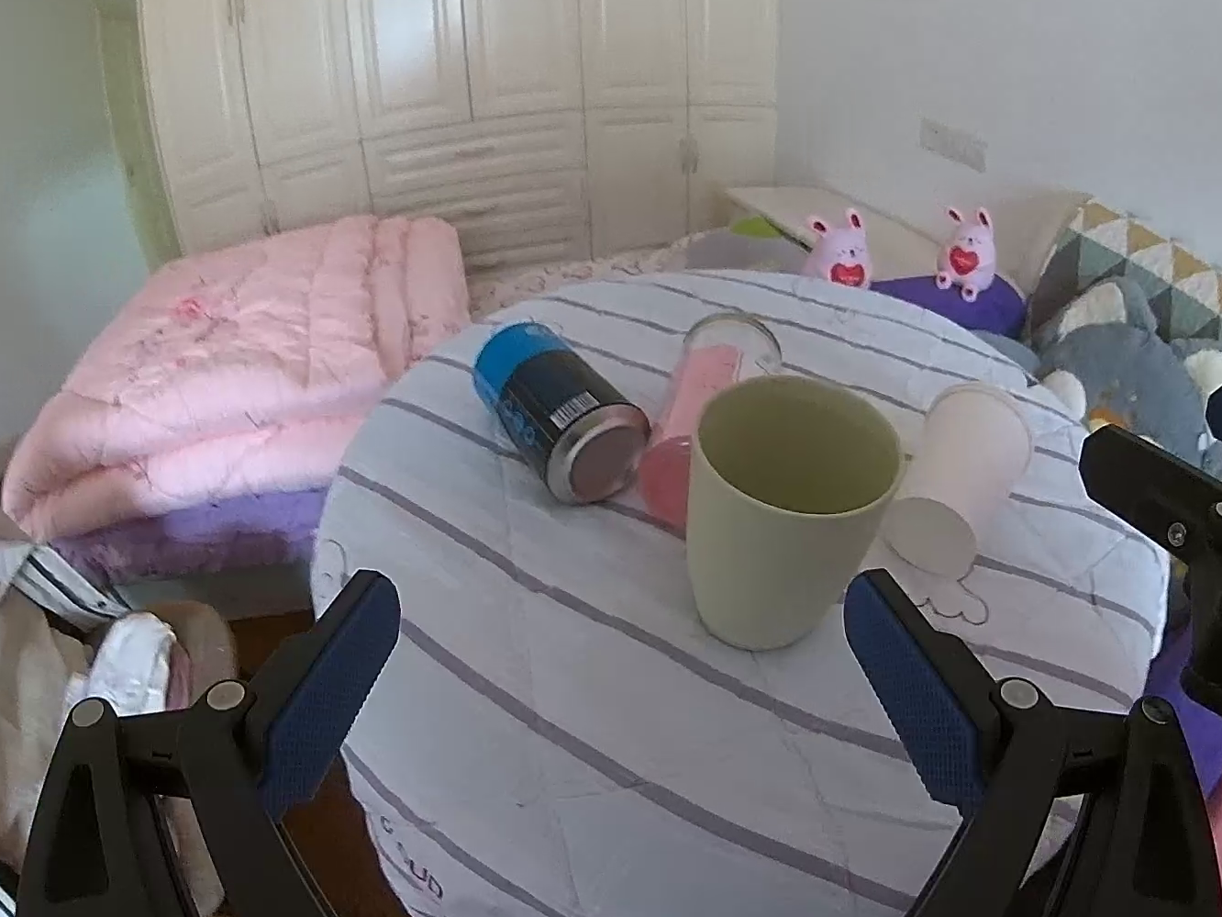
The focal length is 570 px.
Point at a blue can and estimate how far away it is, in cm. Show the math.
Pixel: (572, 426)
Endpoints: (521, 452), (595, 370)
Size in the image = √((595 - 521)² + (452 - 370)²) = 110 px
True size ≈ 5.9 cm
Distance = focal length · true size / size in the image = 570 · 5.9 / 110 = 30.6 cm
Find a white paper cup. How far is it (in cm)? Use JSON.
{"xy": [974, 454], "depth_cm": 24.7}
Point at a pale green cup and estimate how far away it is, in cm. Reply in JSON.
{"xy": [795, 463], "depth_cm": 23.0}
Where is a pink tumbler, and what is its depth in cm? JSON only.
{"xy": [729, 347], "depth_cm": 32.0}
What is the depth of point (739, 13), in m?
1.71
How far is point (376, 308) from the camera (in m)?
1.00
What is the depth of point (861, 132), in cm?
154.3
